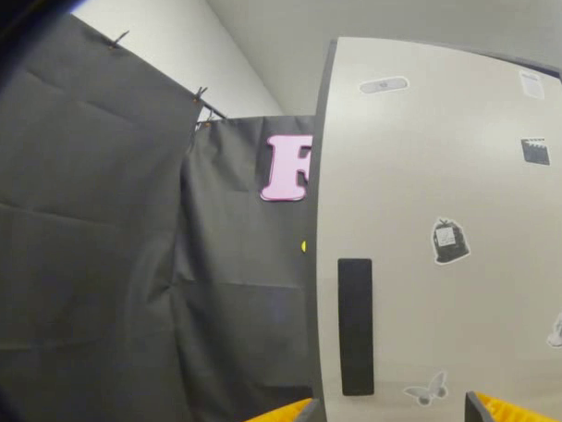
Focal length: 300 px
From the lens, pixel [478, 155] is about 29 cm away.
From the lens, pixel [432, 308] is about 26 cm away.
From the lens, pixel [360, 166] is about 32 cm away.
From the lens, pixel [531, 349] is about 21 cm away.
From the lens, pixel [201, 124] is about 134 cm away.
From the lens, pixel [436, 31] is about 160 cm away.
